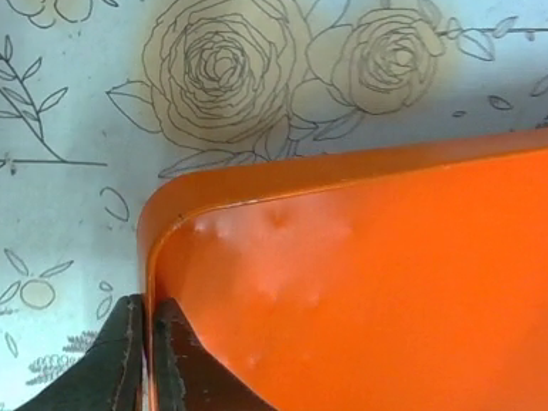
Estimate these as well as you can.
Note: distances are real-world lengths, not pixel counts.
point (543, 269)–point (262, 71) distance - 10.0 cm.
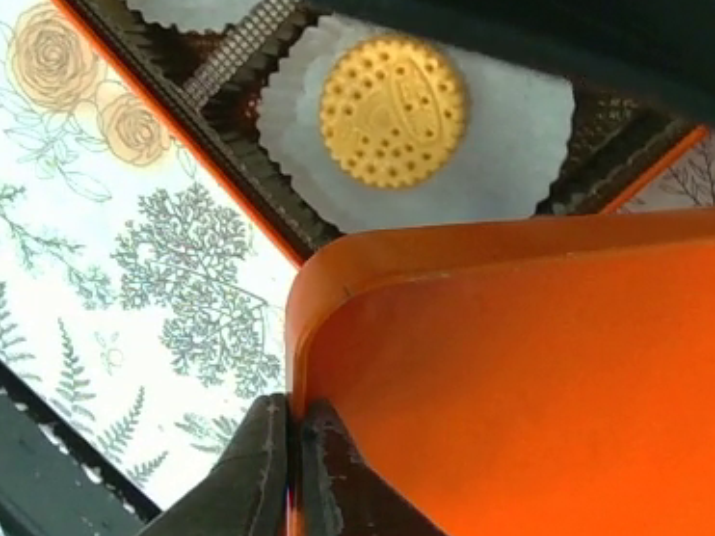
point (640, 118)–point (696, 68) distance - 18.9 cm.
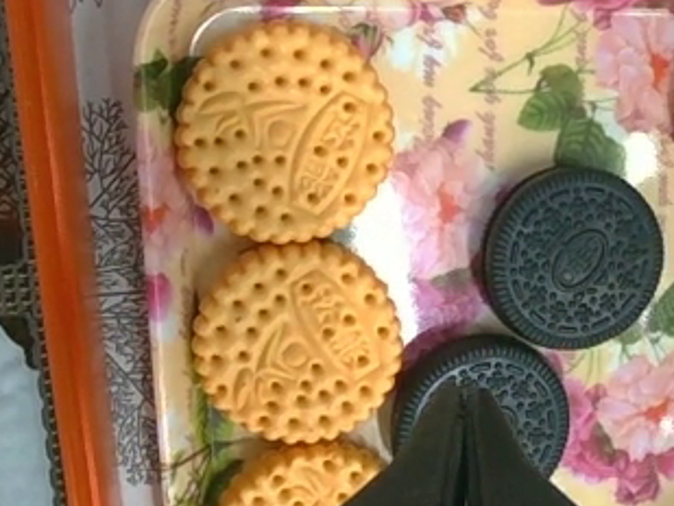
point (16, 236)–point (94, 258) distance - 1.8 cm.
